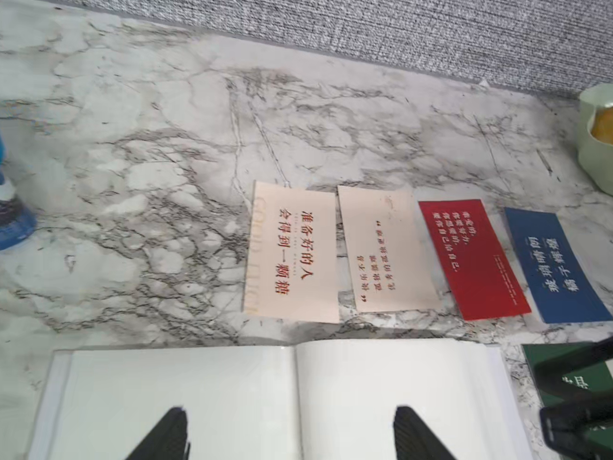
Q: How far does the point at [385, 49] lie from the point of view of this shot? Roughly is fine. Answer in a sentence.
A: Along the camera's viewing axis, the point at [385, 49] is 53 cm out.
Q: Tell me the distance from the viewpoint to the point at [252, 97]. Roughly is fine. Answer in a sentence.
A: Measured from the camera, the point at [252, 97] is 40 cm away.
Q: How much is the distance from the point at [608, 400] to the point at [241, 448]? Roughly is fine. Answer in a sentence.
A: As the crow flies, the point at [608, 400] to the point at [241, 448] is 21 cm.
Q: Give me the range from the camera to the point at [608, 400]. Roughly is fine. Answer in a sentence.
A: Seen from the camera, the point at [608, 400] lies at a depth of 12 cm.
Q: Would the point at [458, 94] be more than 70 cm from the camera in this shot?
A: no
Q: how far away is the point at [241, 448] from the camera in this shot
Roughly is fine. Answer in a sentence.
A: The distance between the lens and the point at [241, 448] is 22 cm.
